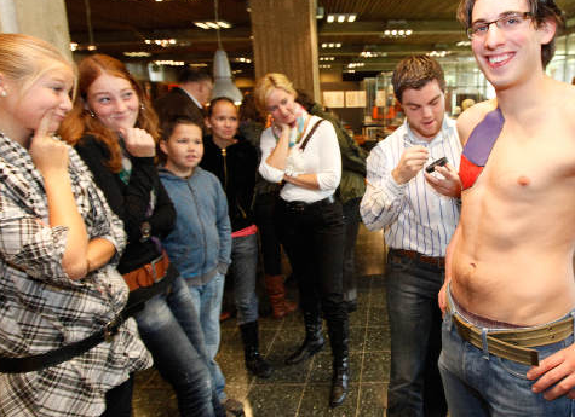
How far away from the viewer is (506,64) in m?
0.95

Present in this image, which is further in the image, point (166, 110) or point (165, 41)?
point (165, 41)

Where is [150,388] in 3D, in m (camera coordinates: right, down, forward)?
(-0.87, 1.16, 2.76)

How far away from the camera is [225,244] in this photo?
89.7 inches

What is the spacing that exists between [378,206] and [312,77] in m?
5.06

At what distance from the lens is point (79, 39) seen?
499 inches

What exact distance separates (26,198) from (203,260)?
1.04 metres

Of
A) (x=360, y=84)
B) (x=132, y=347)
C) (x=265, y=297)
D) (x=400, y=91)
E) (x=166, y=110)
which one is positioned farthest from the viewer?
(x=360, y=84)

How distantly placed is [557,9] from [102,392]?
1.63 meters

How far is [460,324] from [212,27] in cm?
1171

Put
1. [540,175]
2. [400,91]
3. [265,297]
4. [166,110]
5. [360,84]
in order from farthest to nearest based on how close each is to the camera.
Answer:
[360,84], [265,297], [166,110], [400,91], [540,175]

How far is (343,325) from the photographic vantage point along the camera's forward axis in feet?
8.31

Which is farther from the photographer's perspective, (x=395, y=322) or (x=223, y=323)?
(x=223, y=323)

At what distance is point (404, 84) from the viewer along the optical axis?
163cm

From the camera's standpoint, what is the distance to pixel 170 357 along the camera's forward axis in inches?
66.6

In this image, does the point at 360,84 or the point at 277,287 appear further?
the point at 360,84

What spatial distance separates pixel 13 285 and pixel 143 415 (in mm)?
1696

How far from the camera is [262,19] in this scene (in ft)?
20.1

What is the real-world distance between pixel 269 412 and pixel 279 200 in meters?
1.24

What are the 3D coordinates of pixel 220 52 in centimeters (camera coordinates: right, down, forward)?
(-76, -181, 483)

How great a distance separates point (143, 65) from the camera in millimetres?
18023

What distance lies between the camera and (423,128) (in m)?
1.69

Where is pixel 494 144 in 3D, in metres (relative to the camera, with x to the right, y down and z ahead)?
(0.54, -0.17, 1.06)
